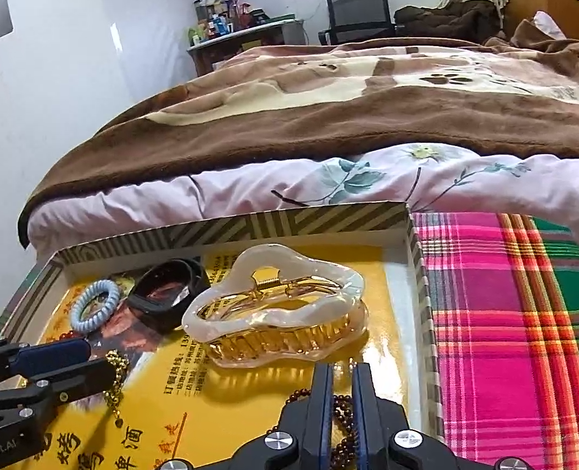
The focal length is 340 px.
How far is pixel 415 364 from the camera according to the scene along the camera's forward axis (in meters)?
0.143

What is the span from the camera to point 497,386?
12.2 cm

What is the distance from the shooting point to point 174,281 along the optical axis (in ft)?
0.781

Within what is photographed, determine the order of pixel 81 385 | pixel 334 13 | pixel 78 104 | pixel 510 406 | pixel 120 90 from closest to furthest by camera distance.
pixel 510 406 < pixel 81 385 < pixel 78 104 < pixel 120 90 < pixel 334 13

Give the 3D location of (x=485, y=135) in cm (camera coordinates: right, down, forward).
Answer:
(30.1, -17.1, 45.8)

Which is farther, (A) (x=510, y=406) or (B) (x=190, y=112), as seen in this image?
(B) (x=190, y=112)

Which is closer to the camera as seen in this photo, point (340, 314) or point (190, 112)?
point (340, 314)

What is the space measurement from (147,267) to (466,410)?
252 millimetres

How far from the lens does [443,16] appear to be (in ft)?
5.456

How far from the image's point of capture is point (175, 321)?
0.194 meters

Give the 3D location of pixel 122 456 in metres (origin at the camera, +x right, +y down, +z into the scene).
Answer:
(-0.095, 0.110, 0.135)

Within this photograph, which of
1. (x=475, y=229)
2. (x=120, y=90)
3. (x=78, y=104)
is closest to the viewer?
(x=475, y=229)

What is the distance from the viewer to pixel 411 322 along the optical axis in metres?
0.163

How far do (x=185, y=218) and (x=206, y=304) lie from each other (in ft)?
1.151

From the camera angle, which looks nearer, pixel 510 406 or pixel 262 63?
pixel 510 406

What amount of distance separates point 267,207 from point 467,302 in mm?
310

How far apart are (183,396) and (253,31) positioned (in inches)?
95.11

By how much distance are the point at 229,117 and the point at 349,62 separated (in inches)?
17.56

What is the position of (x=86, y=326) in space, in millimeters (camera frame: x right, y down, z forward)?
(-156, 61, 216)

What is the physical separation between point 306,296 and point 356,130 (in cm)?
40.7

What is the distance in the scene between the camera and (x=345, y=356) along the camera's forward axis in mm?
156

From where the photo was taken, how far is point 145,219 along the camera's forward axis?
1.694ft

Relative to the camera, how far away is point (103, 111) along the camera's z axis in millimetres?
1508
